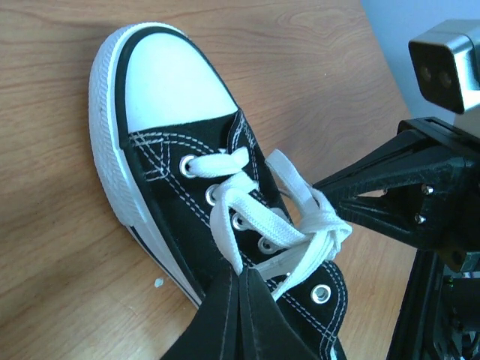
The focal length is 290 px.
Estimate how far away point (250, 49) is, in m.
0.245
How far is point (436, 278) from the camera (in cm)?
38.1
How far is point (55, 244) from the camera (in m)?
0.116
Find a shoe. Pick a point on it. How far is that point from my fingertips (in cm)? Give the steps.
Where the fingertips would meet: at (239, 287), depth ≈ 9.5 cm
Shoe: at (184, 170), depth ≈ 12.1 cm
Forward = object depth − fingertip depth = 12.1 − 9.5 = 2.6 cm
Right of the fingertips ≈ -2.3 cm
Down from the fingertips ≈ -3.9 cm
Straight-line distance = √(forward² + right² + down²) = √(2.6² + (-2.3)² + (-3.9)²) = 5.2 cm
